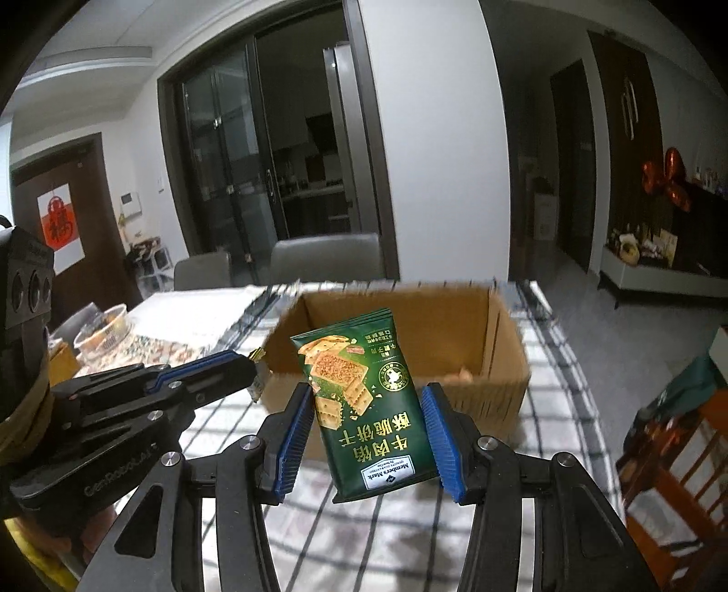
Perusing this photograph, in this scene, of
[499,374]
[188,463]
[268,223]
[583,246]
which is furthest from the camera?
[583,246]

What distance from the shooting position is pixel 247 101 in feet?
4.03

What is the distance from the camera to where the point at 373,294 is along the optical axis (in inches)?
12.78

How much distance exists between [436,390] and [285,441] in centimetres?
6.3

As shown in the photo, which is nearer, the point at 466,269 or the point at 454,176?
the point at 454,176

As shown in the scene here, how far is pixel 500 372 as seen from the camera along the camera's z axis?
26.6 centimetres

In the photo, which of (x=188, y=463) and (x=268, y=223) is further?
(x=268, y=223)

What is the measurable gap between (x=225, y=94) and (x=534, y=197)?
10.637 ft

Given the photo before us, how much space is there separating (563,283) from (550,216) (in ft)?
4.17

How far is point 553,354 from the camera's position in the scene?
1.251ft

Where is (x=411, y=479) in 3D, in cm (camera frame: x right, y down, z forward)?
(1.7, 6.7, 9.9)

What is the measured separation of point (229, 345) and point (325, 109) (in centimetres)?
348.2

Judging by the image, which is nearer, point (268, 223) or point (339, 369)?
point (339, 369)

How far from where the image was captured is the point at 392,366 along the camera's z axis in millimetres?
124

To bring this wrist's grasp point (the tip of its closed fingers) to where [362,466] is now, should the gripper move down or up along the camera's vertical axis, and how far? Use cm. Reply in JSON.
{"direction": "down", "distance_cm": 2.4}

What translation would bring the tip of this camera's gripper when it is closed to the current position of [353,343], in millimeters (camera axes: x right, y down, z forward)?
(-8, -23, 1)

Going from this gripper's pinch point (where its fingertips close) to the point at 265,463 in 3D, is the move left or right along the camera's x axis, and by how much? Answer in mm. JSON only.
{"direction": "left", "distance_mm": 31}

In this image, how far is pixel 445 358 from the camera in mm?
354

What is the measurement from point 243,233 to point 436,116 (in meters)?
1.42

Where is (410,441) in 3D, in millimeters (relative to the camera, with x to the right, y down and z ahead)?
(17, 52, 105)

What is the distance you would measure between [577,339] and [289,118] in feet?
12.87

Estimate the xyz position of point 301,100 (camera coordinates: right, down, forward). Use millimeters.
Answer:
(-863, -2746, 2771)

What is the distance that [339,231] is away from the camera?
3.47 meters

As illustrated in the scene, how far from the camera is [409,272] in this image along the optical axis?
1.50 m

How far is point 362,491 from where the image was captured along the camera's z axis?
96 millimetres

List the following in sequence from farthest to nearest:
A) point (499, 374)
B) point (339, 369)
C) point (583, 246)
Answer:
point (583, 246) → point (499, 374) → point (339, 369)

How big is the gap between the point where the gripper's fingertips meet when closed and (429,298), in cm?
20.3
